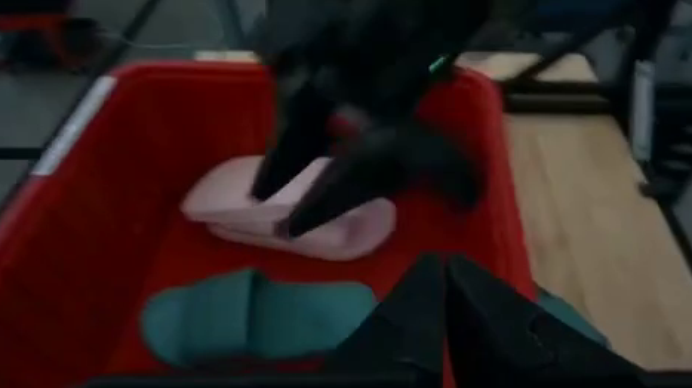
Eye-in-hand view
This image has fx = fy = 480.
The point at column 70, row 246 — depth?
A) 28.7 cm
B) 81.9 cm
C) 17.0 cm
D) 48.5 cm
D

Is it the case that the point at column 317, row 83 is closer to the camera than the point at column 409, row 283?
A) Yes
B) No
B

What's the as-the-crow-flies distance from the point at column 458, row 2 to the point at column 126, row 202?
A) 328.4 cm
B) 46.7 cm
C) 171.4 cm
D) 89.5 cm
B

From where the camera stands, is the point at column 458, row 2 or the point at column 126, row 202 closer?
A) the point at column 126, row 202
B) the point at column 458, row 2
B

Depth to the point at column 449, row 42, please.
A) 18.9 cm
B) 28.6 cm
C) 43.2 cm
D) 12.5 cm
B

Please tell me the depth of the point at column 134, row 14 as seen from the camera.
A) 75.7 cm
B) 145.2 cm
C) 278.5 cm
D) 534.0 cm
C

What is the true 3D distance from the point at column 449, row 42 to the point at column 134, row 14?
A) 536.9 cm
B) 292.7 cm
B

